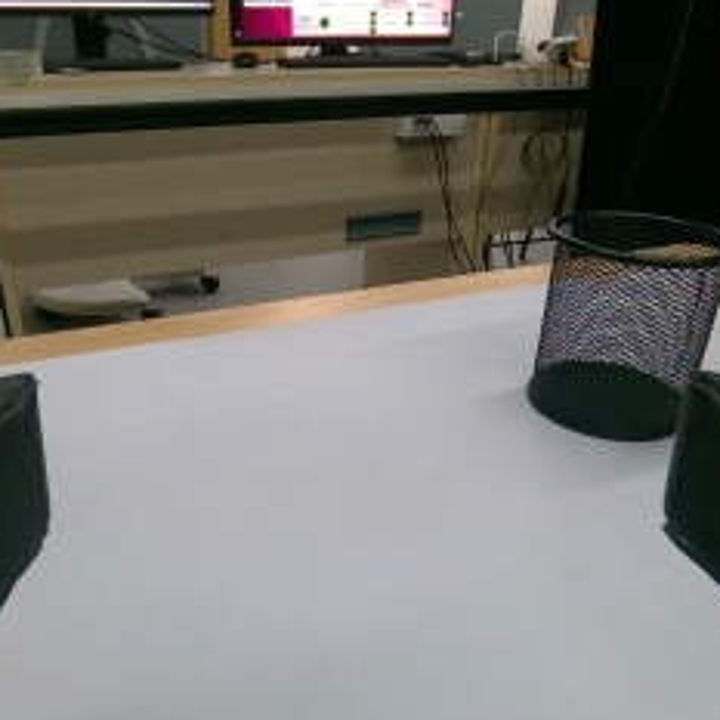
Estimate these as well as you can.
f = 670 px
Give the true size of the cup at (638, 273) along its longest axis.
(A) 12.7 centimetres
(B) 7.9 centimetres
A
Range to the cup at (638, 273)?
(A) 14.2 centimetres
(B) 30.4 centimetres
B
